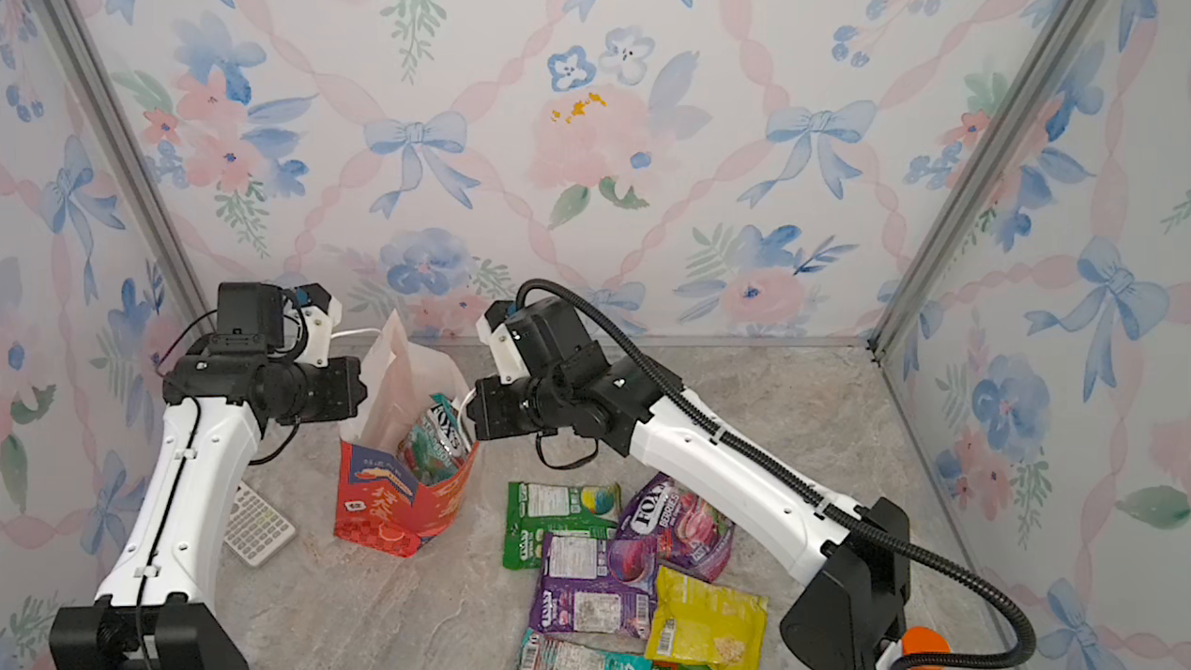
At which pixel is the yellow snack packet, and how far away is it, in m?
(690, 612), 0.885 m
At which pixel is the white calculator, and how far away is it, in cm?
(257, 529), 98.0 cm
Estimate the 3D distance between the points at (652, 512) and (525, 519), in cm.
17.8
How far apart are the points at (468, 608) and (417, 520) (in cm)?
13.5
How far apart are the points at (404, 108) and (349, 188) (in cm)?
15.3
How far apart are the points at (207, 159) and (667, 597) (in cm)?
87.7
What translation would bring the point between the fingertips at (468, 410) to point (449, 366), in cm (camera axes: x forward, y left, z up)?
1.4, 2.5, 5.4
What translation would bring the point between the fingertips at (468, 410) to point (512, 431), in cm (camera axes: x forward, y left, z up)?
-8.9, -5.2, -2.3
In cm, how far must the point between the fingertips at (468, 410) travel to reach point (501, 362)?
10.8
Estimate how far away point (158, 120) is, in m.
0.953
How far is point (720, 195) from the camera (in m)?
1.054
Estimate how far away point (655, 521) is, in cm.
96.3
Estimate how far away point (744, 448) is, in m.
0.560
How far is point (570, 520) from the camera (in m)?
0.974
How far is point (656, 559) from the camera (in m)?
0.942
